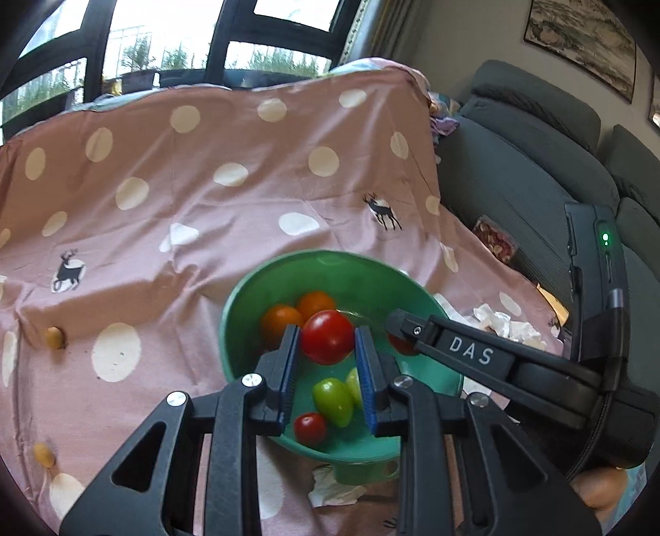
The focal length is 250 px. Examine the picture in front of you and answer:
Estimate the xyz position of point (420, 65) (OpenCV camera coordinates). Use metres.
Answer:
(0.456, -1.047, 0.920)

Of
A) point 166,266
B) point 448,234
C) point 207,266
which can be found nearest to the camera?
point 166,266

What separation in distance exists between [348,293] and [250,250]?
14.6 centimetres

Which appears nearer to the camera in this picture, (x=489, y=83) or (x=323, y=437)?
(x=323, y=437)

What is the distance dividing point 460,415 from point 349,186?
0.492 metres

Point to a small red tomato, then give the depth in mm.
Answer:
(310, 428), 171 mm

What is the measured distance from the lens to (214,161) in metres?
0.421

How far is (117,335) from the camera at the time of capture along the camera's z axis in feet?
0.631

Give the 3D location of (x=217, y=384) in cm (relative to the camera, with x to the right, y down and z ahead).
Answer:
(-9.2, 9.2, 17.5)

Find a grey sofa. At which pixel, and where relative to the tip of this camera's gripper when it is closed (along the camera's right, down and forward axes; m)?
[516, 165], offset (0.539, -0.338, 0.413)

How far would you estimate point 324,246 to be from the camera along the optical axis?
37.6cm

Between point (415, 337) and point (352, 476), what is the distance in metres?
0.092

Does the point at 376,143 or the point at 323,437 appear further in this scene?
the point at 376,143

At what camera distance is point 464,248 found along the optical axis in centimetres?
54.7

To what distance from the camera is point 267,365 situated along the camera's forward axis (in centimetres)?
9.0

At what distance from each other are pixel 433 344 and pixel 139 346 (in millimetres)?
263

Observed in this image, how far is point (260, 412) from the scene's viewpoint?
0.067m

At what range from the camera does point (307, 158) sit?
0.491m

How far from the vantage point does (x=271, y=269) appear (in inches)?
8.92

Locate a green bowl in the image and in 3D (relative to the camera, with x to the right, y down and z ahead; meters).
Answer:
[248,289], at (-0.069, 0.016, 0.203)

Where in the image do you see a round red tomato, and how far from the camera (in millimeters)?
(328, 337), 119 millimeters
